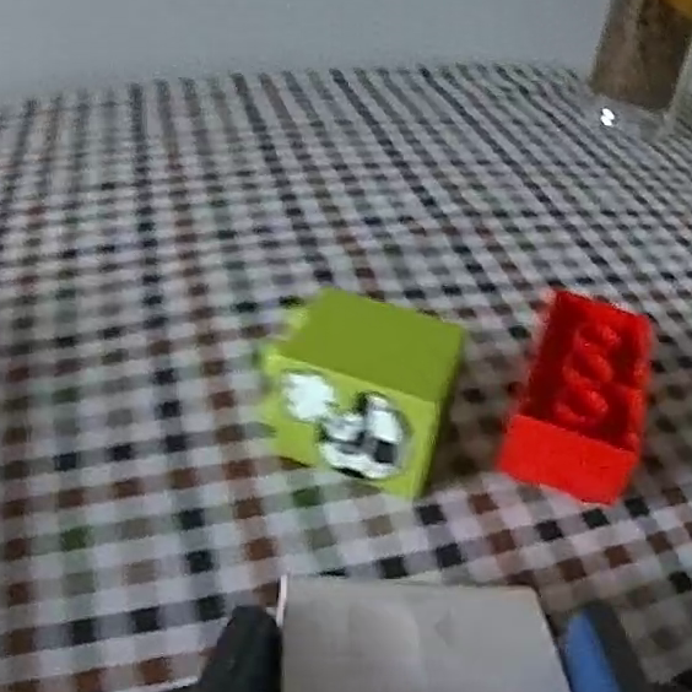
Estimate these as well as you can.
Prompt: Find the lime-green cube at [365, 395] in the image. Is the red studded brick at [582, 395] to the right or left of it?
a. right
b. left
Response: a.

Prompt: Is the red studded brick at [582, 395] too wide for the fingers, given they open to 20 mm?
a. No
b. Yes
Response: b.

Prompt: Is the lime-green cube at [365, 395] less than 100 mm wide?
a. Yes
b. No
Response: a.

